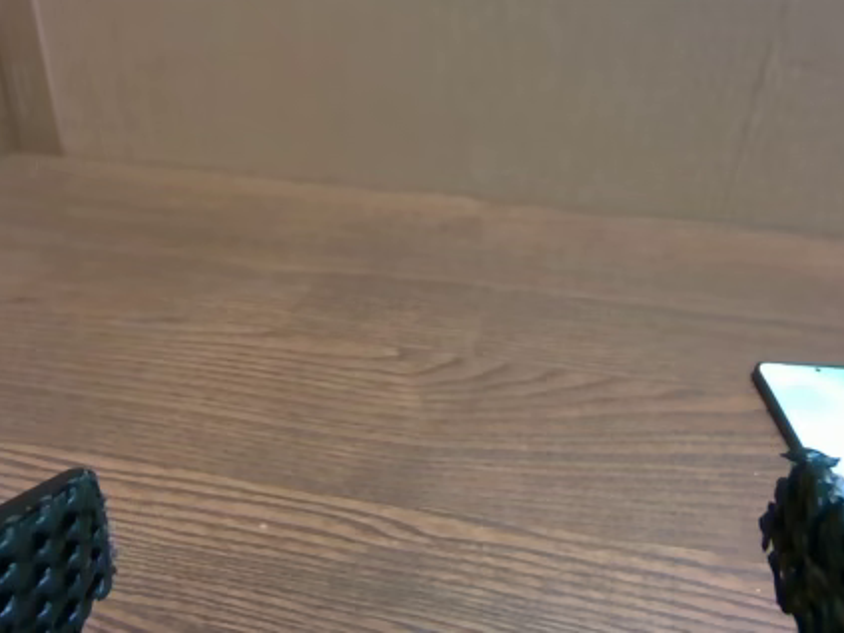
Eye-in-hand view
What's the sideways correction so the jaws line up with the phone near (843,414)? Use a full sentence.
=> For the fingers to line up with the phone near (843,414), the hand should shift 231mm to the right.
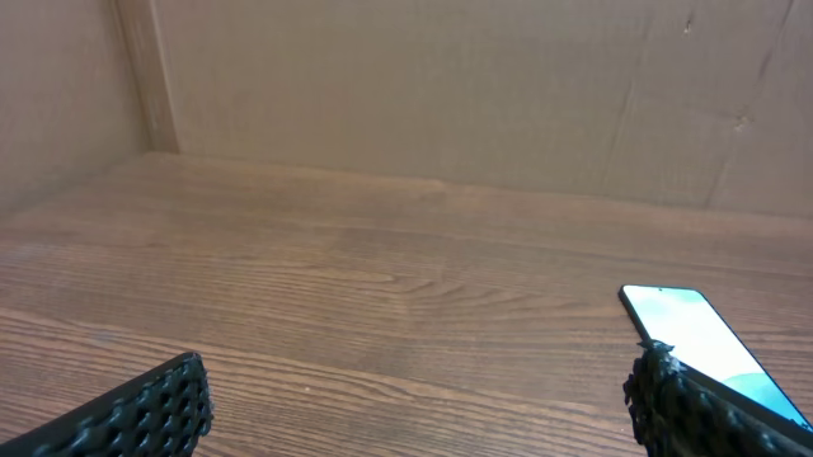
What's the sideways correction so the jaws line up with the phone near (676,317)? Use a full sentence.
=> For the fingers to line up with the phone near (676,317), the hand should shift 232mm to the right.
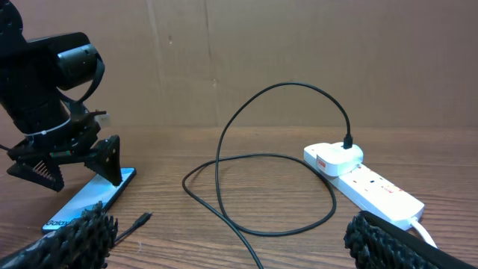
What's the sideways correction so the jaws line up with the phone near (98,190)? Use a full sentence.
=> For the fingers to line up with the phone near (98,190), the hand should shift 241mm to the left.
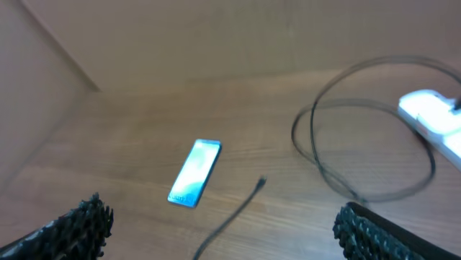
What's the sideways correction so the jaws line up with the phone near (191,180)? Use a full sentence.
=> For the fingers to line up with the phone near (191,180), the hand should shift 85mm to the left.
